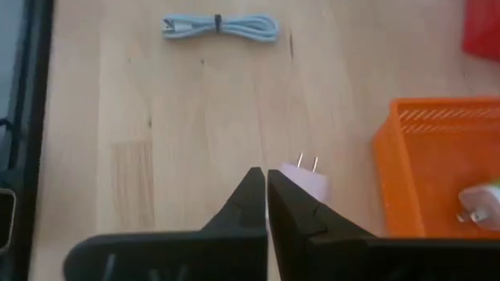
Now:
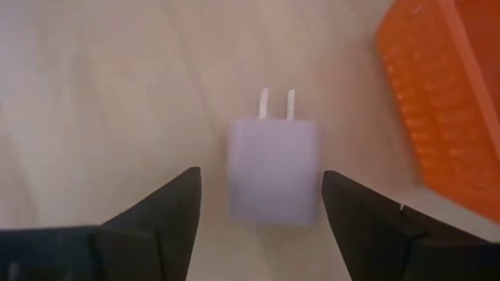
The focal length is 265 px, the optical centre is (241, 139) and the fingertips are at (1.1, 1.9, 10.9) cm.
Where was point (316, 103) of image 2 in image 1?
[330, 169]
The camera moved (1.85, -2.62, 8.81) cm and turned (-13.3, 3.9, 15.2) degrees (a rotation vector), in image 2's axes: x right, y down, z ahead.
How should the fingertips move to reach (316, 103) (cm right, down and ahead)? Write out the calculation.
Same point in image 1: (330, 169)
Lens distortion: small
Without the rotation = (330, 169) rotated by (13.3, -3.9, -15.2) degrees = (308, 86)
Disparity in y = 86 - 103 = -17 px
Pixels from centre = 86 - 139 = -53 px
Depth = (focal length * move down - pixels from centre * move ahead) / disparity = (265 * (-2.62) - (-53) * 8.81) / (-17) = (-694.3 - (-466.93)) / (-17) = -227.37 / (-17) = 13.4 cm
Right of the camera = (x - centre x) * depth / focal length = (316 - 241) * 13.4 / 265 = 3.8 cm
Down from the camera = (y - centre y) * depth / focal length = (103 - 139) * 13.4 / 265 = -1.8 cm
From the fingertips = (right, down, depth) - fingertips = (3.8, -1.8, 13.4) - (1.1, 1.9, 10.9) = (2.7, -3.7, 2.5) cm
Would closing now pinch that exact spot? no
